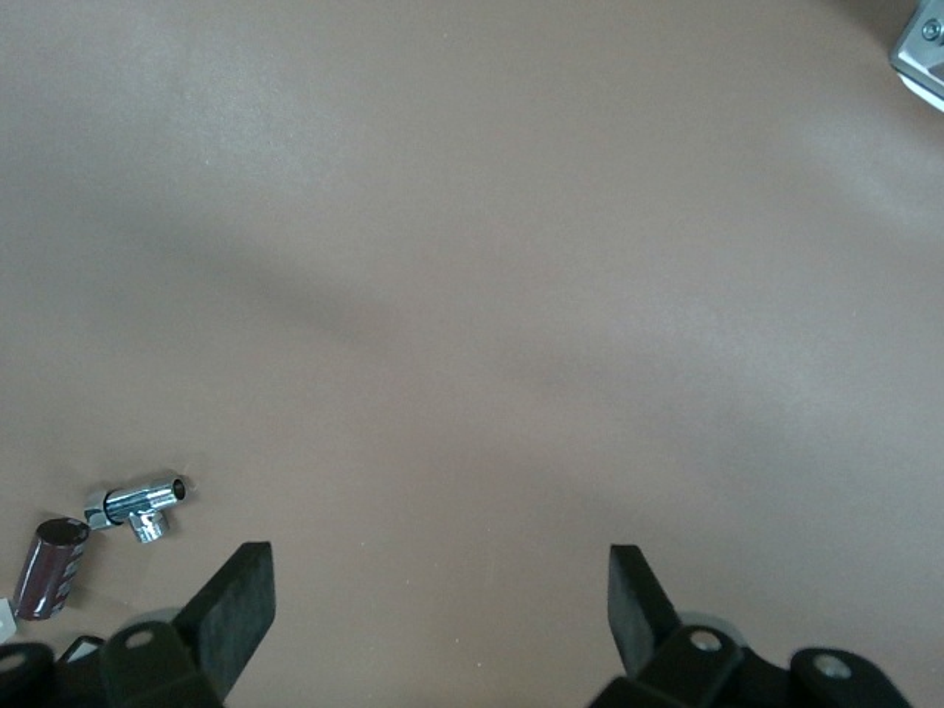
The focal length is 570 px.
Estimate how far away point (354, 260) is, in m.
0.360
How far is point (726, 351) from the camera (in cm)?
37.7
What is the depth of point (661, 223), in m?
0.360
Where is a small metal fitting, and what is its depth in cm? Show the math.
Pixel: (136, 505)
Edges: (89, 525), (178, 503)
Apparent span = √((178 − 89)² + (525 − 503)²) = 92 px
Physical span ≈ 5.9 cm
Depth = focal length × physical span / apparent span = 570 × 5.9 / 92 = 36.6 cm
